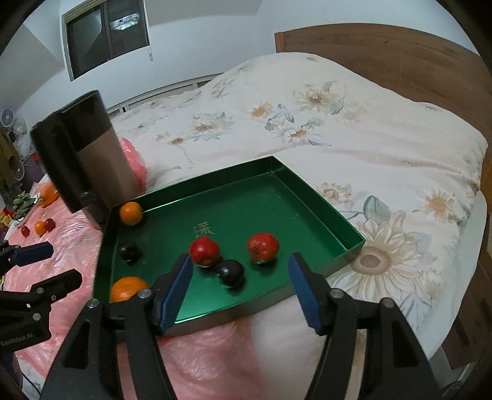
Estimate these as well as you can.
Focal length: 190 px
Input: Is a gripper opening of 60 millimeters too small to fit around the small red apple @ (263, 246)?
Output: No.
Input: In the wrist camera image, does the small orange @ (127, 286) need to be moved right or left to be at the green tray @ (243, 200)?
Output: right
Input: On screen, must the green tray @ (243, 200) move down or up to reach the small orange @ (127, 286)?
Output: down
